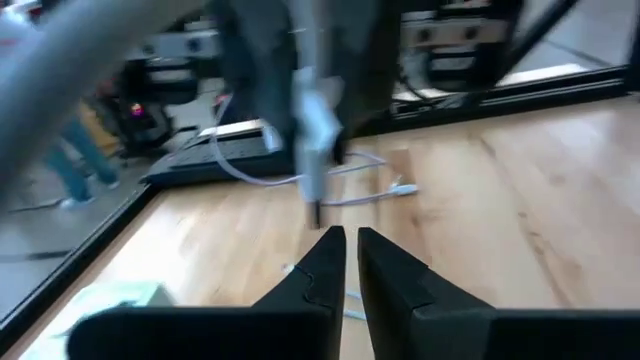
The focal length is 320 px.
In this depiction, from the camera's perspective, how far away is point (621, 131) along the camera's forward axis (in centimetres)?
38.2

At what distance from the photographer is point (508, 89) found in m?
0.505

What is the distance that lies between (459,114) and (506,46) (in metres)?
0.379

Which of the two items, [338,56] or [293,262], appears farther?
[293,262]

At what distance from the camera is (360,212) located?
36.8 cm

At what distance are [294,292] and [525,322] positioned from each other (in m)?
0.039

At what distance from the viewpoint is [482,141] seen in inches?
17.20

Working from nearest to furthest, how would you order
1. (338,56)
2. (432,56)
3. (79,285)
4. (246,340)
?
(246,340)
(338,56)
(432,56)
(79,285)

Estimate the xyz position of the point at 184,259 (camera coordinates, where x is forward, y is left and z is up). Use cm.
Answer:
(36.9, 15.7, -8.8)

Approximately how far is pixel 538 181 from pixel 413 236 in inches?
5.99

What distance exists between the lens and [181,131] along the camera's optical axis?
130.72 inches

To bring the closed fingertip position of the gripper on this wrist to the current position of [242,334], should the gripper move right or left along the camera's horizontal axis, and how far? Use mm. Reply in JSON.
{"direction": "left", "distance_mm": 19}

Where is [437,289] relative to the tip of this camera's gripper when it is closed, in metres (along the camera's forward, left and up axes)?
(-0.046, -0.013, -0.002)

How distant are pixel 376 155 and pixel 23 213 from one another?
11.794ft

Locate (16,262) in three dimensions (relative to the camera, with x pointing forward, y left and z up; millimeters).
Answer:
(2175, 2070, -543)

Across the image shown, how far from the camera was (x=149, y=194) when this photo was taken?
0.514 metres

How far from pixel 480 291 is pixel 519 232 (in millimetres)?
78

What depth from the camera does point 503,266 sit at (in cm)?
26.4

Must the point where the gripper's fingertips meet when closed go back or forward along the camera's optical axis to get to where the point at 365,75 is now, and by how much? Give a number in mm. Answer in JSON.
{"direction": "forward", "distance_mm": 25}

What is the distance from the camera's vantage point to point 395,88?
14.0 cm

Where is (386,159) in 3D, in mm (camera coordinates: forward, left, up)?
(454, -90, 32)

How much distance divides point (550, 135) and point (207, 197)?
473 mm

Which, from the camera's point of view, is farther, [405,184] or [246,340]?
[405,184]

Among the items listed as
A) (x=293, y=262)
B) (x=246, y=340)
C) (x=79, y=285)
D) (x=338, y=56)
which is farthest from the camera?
(x=79, y=285)

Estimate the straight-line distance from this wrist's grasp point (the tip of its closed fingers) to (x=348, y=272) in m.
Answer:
0.199

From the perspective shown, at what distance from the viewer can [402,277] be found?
0.227ft

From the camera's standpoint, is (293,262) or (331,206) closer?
(293,262)
